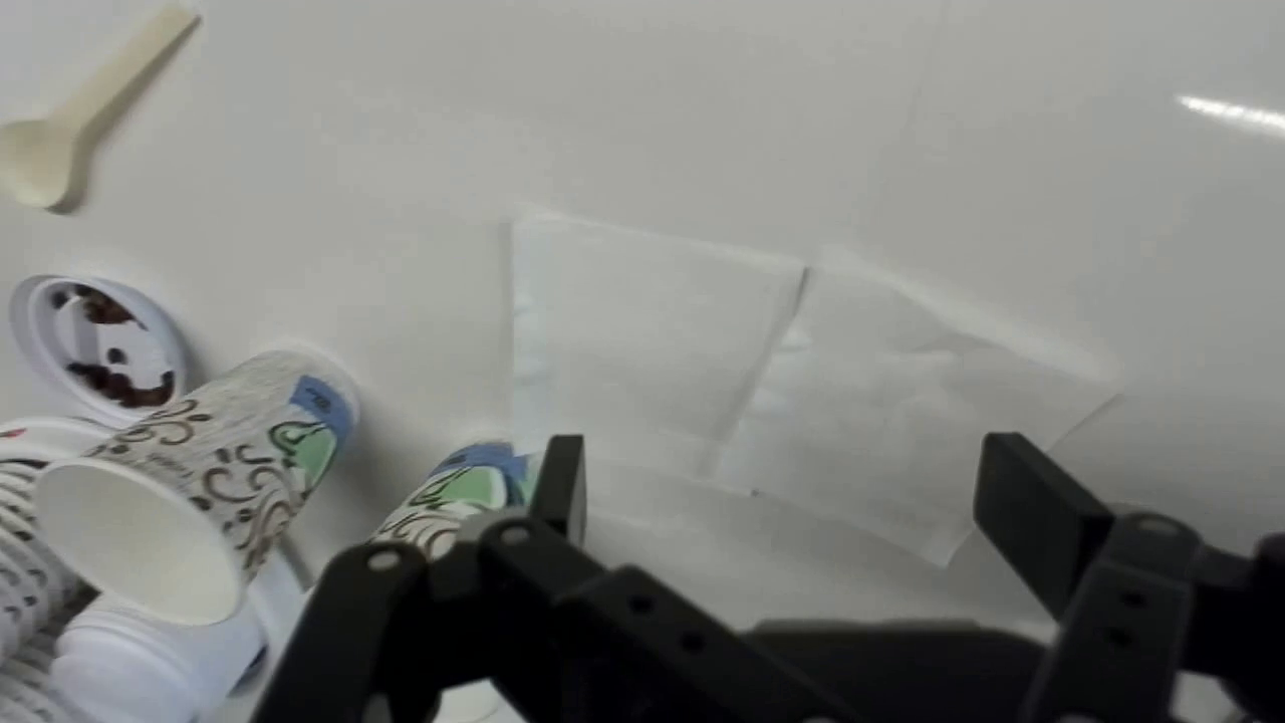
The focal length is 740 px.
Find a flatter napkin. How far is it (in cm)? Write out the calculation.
Pixel: (654, 312)
Endpoints: (514, 330), (756, 373)
Size in the image = √((756 − 514)² + (373 − 330)²) = 246 px
Actual size ≈ 11.2 cm
Depth = focal length × actual size / size in the image = 740 × 11.2 / 246 = 33.7 cm
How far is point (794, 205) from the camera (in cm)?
28.3
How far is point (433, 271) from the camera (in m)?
0.333
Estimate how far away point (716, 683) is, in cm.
7.7
